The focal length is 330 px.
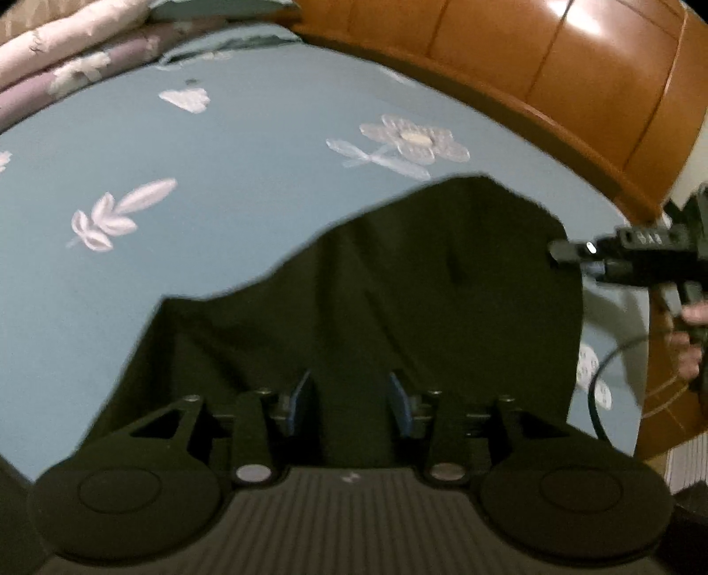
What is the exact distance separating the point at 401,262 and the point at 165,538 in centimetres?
21.6

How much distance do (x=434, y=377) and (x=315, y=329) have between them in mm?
75

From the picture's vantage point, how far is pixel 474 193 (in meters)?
0.278

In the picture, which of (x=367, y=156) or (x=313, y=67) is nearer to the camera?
(x=367, y=156)

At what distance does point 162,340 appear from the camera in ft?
0.551

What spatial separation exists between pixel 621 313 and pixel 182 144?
55.8 centimetres

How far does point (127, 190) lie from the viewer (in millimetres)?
257

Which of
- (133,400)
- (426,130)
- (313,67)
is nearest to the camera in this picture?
(133,400)

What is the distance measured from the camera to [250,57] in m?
0.601

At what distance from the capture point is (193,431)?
0.074 m

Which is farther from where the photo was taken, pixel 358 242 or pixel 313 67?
pixel 313 67

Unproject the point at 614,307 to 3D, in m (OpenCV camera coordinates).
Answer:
(0.319, 0.013, 0.300)

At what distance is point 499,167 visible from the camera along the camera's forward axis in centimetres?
44.2

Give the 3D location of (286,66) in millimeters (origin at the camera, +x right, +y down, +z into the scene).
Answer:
(-133, -494, 574)

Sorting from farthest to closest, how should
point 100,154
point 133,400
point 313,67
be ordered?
point 313,67
point 100,154
point 133,400

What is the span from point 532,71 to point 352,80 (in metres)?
0.386

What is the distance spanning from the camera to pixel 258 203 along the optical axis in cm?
27.7

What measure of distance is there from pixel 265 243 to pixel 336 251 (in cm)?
6.0

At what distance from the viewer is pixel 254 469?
61 millimetres

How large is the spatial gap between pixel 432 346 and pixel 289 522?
164mm

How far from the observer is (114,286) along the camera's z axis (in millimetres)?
196

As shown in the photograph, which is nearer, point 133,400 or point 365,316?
point 133,400

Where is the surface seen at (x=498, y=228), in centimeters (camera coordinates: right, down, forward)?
(13.3, -6.1, 26.7)
